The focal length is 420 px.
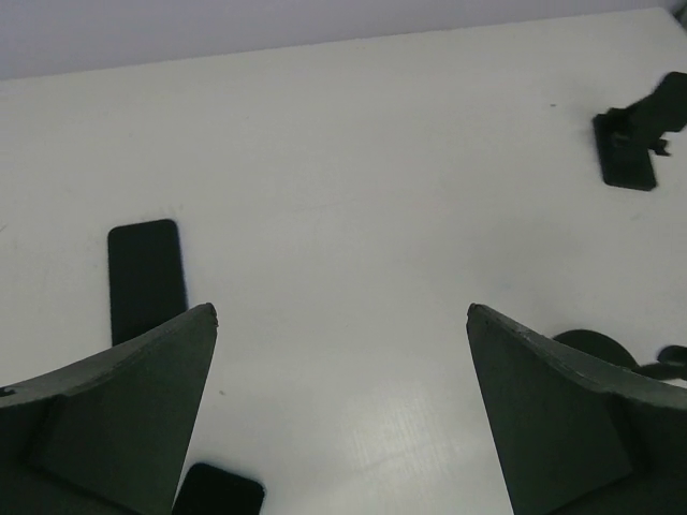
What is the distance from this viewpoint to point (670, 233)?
1.687 feet

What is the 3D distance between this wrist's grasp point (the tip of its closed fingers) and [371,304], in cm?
29.4

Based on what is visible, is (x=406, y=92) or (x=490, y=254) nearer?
(x=490, y=254)

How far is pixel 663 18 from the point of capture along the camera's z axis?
674 mm

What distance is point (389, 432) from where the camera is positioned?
0.394m

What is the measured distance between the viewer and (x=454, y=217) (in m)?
0.492

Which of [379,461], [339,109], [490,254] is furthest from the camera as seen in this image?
[339,109]

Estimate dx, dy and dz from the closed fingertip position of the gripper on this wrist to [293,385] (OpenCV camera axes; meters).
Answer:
(-0.048, 0.099, 0.253)

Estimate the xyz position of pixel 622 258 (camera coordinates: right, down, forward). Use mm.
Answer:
(327, -7, 494)

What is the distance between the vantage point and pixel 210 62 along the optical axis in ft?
1.779

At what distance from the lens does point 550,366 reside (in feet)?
0.293

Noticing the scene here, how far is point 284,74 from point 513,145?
0.311 m

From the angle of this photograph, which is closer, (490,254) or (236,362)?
(236,362)

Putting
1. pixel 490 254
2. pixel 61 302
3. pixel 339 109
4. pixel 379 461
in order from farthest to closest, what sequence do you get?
pixel 339 109
pixel 490 254
pixel 61 302
pixel 379 461

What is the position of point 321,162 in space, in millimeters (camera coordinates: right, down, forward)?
(-29, -121, 502)

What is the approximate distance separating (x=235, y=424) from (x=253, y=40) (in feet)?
1.523

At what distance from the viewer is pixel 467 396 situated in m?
0.414

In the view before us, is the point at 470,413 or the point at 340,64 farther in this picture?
the point at 340,64

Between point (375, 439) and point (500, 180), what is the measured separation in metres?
0.338

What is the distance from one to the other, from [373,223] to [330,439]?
9.08 inches

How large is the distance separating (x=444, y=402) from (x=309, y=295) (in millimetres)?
171

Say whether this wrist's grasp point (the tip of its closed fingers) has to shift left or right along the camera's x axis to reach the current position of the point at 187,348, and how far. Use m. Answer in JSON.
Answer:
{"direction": "left", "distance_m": 0.044}

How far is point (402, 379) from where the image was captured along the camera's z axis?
41.4 cm

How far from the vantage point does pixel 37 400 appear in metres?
0.066

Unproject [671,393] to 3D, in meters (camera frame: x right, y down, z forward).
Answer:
(0.056, 0.022, 0.072)

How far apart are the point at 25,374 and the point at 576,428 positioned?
46.0cm

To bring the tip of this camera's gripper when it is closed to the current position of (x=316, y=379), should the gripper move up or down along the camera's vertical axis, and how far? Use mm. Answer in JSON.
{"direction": "down", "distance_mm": 94}
